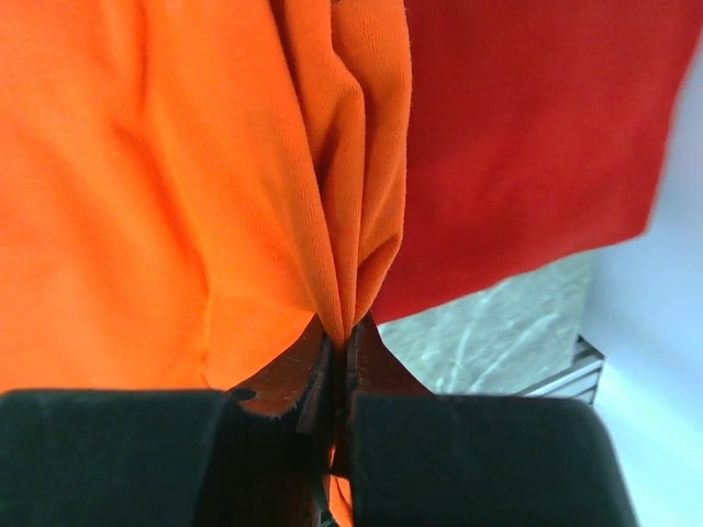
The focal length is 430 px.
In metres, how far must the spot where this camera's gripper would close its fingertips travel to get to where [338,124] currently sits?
0.06

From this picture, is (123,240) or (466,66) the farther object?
(466,66)

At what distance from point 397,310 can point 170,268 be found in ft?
0.42

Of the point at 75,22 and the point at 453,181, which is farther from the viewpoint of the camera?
the point at 453,181

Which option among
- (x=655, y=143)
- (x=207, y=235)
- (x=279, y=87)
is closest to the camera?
(x=279, y=87)

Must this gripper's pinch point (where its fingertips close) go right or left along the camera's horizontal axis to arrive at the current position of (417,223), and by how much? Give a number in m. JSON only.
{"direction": "right", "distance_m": 0.035}

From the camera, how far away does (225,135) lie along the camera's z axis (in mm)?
134

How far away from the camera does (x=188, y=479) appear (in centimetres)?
3.0

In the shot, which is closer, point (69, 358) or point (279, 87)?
point (279, 87)

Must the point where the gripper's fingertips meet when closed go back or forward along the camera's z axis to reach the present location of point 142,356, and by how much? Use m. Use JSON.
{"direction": "forward", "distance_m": 0.030}

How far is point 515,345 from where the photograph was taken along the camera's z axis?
0.36m

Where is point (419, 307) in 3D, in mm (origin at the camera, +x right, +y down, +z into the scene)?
(34, 27, 253)

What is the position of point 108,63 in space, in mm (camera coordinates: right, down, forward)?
(-78, -62, 132)

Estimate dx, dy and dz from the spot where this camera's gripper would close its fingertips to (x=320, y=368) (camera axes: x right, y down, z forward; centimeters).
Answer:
(-0.3, 0.4, -5.9)

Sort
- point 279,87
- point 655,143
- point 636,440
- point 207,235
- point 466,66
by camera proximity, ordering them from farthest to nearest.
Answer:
1. point 636,440
2. point 655,143
3. point 466,66
4. point 207,235
5. point 279,87

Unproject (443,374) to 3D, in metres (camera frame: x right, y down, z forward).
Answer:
(0.065, 0.090, 0.341)

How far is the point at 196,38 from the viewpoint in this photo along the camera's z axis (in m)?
0.12

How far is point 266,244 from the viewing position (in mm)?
143

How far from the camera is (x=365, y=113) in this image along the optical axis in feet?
0.42

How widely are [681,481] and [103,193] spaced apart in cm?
50.4

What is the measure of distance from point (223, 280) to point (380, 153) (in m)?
0.08

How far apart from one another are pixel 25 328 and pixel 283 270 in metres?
0.11

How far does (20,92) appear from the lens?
131mm

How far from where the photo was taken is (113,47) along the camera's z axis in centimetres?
13.1

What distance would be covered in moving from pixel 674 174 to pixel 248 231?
30.3cm

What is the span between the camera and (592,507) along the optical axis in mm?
28

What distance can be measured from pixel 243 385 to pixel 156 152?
103 millimetres
